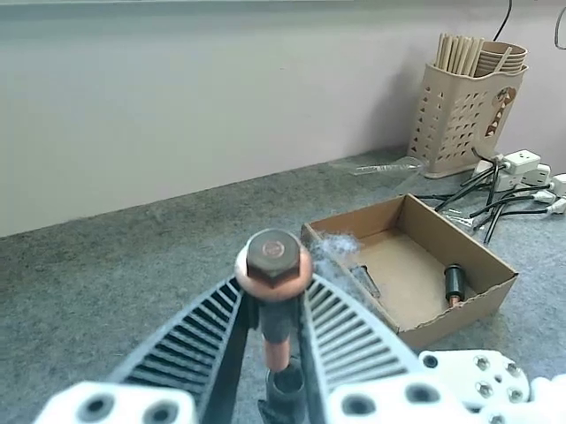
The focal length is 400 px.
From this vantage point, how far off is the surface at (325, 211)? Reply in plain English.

Maybe 20.9 inches.

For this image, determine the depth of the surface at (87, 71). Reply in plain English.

Around 16.1 inches.

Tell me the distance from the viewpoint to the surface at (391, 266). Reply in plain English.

It's 17.6 inches away.

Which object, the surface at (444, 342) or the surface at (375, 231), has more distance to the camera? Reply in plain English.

The surface at (375, 231) is deeper.

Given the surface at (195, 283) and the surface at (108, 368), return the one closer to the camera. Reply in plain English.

That's the surface at (108, 368).

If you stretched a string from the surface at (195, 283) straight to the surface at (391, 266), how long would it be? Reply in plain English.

~8.5 inches

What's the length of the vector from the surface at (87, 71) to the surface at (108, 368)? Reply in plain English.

About 11.4 inches, straight-line.

